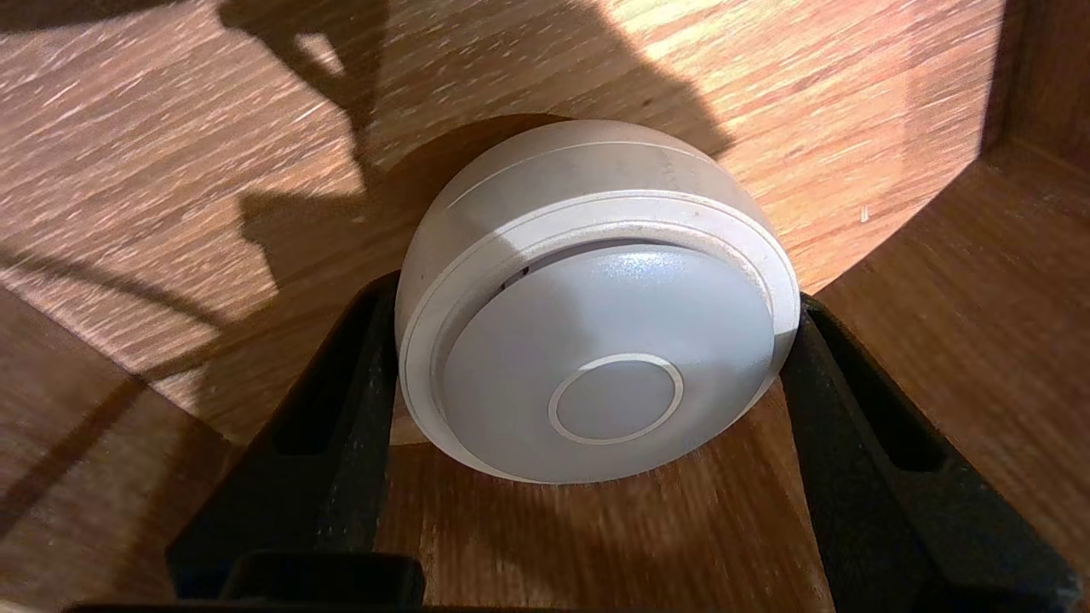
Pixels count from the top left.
**Question:** 10 centimetres of clearance, enough for the white container? Answer yes or no.
**Answer:** yes

**Question:** What distance separates the white container from the camera? Reply in plain English.
**Answer:** The camera is 8.8 centimetres from the white container.

